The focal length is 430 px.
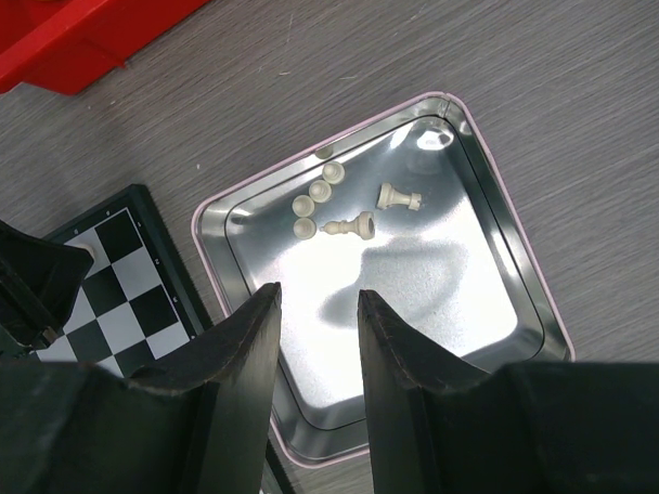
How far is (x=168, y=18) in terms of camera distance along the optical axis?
0.31 meters

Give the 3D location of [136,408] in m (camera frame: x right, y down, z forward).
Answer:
(-0.020, 0.017, 0.044)

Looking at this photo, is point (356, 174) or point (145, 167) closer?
point (356, 174)

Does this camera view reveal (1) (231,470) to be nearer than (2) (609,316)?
Yes

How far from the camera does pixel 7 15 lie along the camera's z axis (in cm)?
31.9

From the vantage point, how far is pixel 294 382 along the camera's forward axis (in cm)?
31.4

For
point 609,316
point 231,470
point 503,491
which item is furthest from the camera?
point 609,316

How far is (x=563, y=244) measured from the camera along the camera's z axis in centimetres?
28.1

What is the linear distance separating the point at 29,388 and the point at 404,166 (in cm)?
28.1

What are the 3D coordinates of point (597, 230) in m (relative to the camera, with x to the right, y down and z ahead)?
(0.176, -0.011, 0.277)

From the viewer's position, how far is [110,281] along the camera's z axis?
12.72 inches

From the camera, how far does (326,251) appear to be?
12.08 inches

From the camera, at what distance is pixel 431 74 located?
293mm

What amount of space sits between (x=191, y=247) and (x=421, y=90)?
0.675ft

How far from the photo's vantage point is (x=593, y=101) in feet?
0.91

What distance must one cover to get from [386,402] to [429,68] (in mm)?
268

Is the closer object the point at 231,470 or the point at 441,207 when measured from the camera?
the point at 231,470

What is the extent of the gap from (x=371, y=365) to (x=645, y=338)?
0.26m

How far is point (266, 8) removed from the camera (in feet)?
1.02

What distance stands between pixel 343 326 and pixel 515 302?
11.9 centimetres

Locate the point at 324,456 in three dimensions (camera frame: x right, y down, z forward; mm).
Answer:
(-3, 132, 265)

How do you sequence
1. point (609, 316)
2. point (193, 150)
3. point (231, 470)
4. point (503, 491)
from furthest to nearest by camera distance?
point (193, 150), point (609, 316), point (231, 470), point (503, 491)

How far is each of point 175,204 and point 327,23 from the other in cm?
17.7
